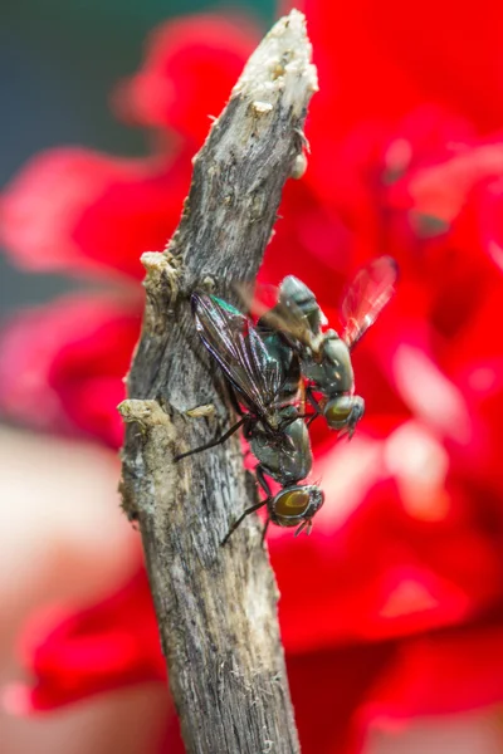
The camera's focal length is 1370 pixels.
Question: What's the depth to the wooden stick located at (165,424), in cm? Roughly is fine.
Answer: 4

